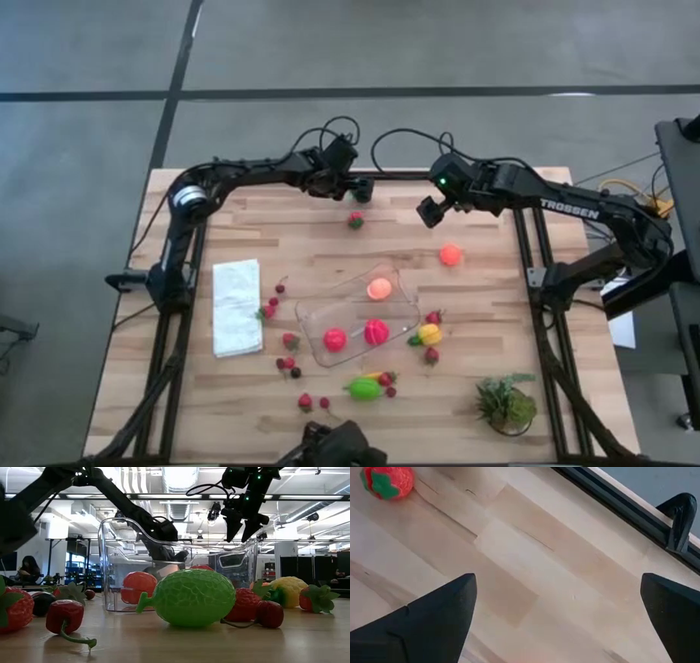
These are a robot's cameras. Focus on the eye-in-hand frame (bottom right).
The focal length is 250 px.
Does the TCP fall short of the black rail near (x=605, y=482) after 0.5 m along its heading? True or false?
=> False
What would it take, sideways and vertically, for the arm to point at the black rail near (x=605, y=482)?
=> I'd say 0.067 m to the right and 0.017 m up.
